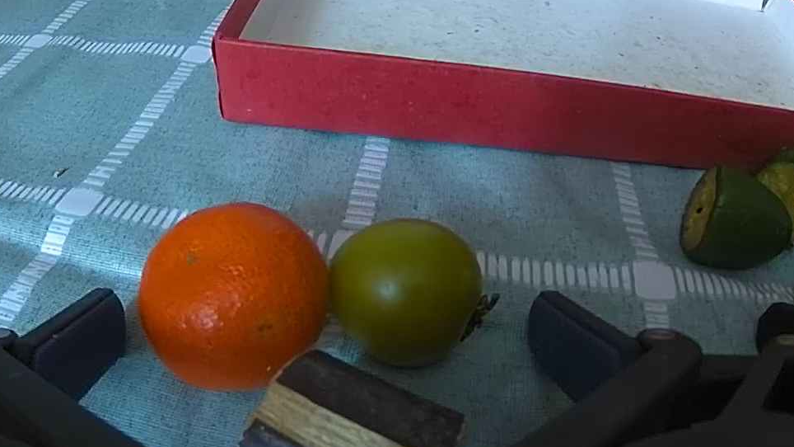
> Would moving the mandarin at (232, 284) a bit to the left, as the camera sees it, bring it sideways closer to the green tomato at (407, 280)?
[1] no [2] yes
1
> From the viewpoint of someone looking back toward the camera, is the green tomato at (407, 280) left of the mandarin at (232, 284)?
[1] no [2] yes
2
